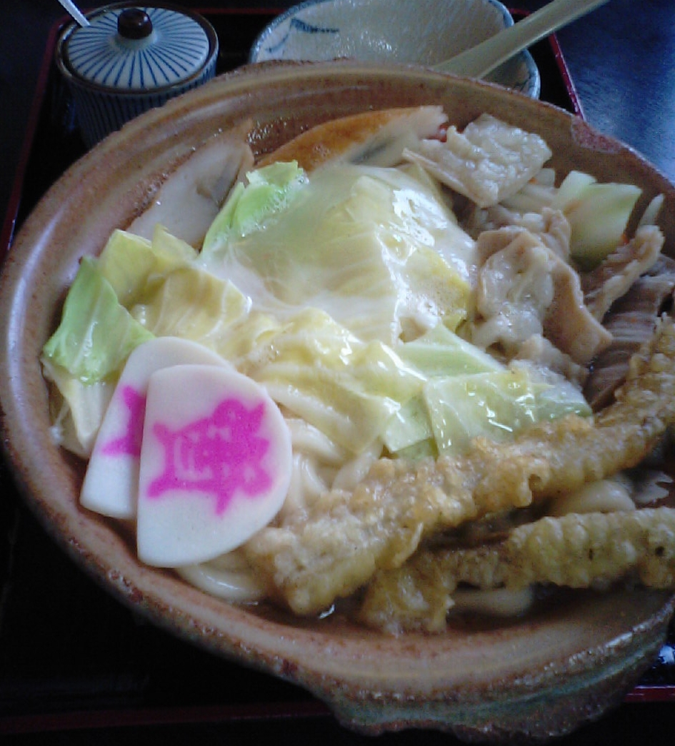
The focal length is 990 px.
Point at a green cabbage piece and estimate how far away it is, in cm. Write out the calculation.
Location: (356, 253)
Opposite edges: (203, 249), (472, 258)
Span in the image = √((472 - 203)² + (258 - 249)²) = 269 px
Physical span ≈ 7.8 cm
Distance = focal length × physical span / span in the image = 990 × 7.8 / 269 = 28.7 cm
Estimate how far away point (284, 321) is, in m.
0.276
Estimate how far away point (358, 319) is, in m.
0.275
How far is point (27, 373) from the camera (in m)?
0.246
